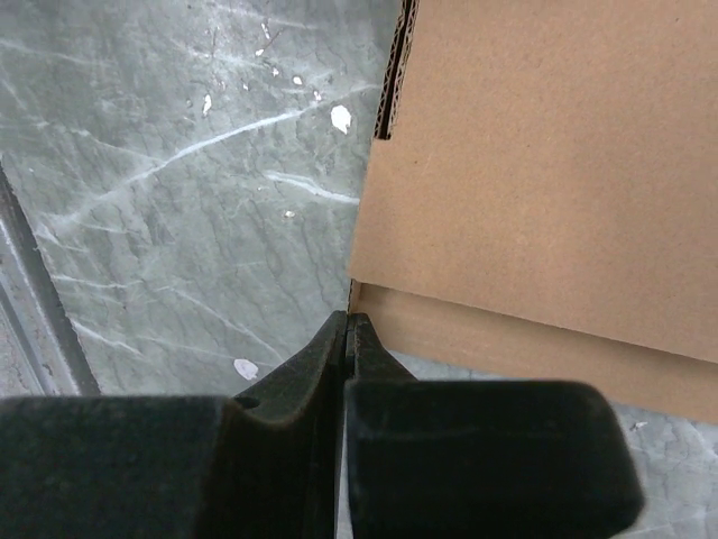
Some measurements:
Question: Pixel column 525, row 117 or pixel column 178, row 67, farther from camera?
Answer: Pixel column 178, row 67 is deeper.

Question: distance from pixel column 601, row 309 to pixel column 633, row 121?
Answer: Around 5.0cm, point to point.

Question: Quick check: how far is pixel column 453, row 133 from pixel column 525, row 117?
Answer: Approximately 1.8cm.

